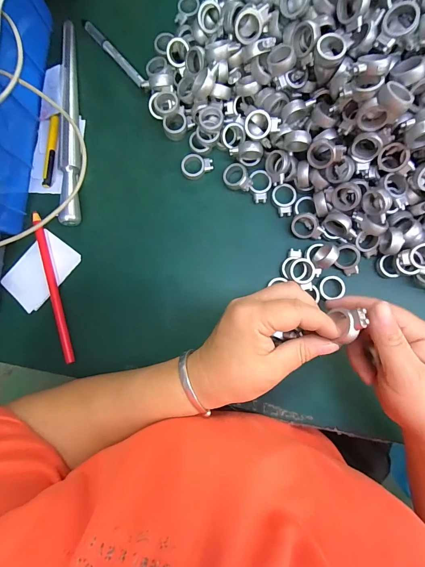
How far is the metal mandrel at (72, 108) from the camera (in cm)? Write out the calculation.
Opposite edges: (69, 20), (69, 226)
Real size ≈ 22.8 cm
Apparent size = 226 - 20 = 206 px
Focal length ≈ 300 px
Depth = focal length * real size / apparent size = 300 * 22.8 / 206 = 33.2 cm
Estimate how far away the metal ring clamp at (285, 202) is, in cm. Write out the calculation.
Opposite edges: (283, 183), (283, 217)
Real size ≈ 3.6 cm
Apparent size = 217 - 183 = 34 px
Depth = focal length * real size / apparent size = 300 * 3.6 / 34 = 31.8 cm
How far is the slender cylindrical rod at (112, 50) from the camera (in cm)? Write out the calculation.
Opposite edges: (83, 22), (147, 88)
Real size ≈ 10.5 cm
Apparent size = sqrt((147 - 83)^2 + (88 - 22)^2) = 92 px
Depth = focal length * real size / apparent size = 300 * 10.5 / 92 = 34.2 cm
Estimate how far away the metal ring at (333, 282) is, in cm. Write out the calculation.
Opposite edges: (318, 287), (345, 287)
Real size ≈ 2.8 cm
Apparent size = 345 - 318 = 27 px
Depth = focal length * real size / apparent size = 300 * 2.8 / 27 = 31.1 cm
